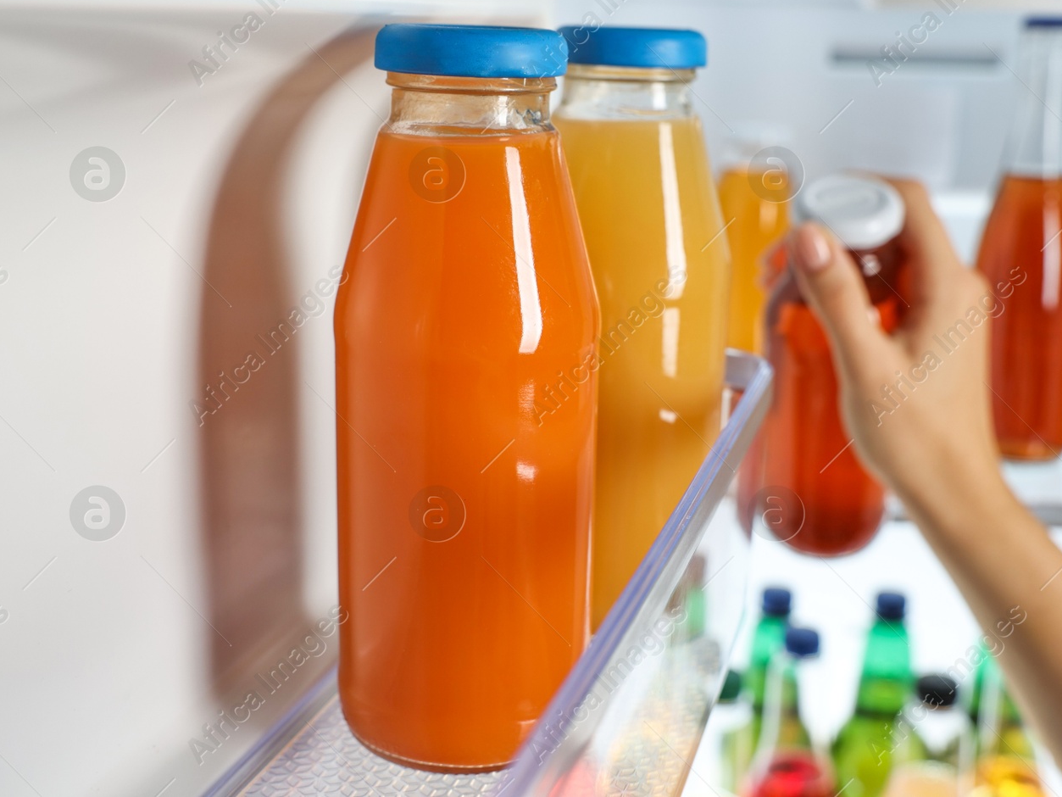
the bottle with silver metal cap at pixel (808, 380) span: 16.6 cm
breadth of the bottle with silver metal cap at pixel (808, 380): 5.9 cm
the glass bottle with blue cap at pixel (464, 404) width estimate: 6.2 cm
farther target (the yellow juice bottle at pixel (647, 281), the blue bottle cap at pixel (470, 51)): the yellow juice bottle
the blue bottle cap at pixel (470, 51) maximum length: 4.3 cm
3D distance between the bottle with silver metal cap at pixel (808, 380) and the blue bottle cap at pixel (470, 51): 34.1 cm
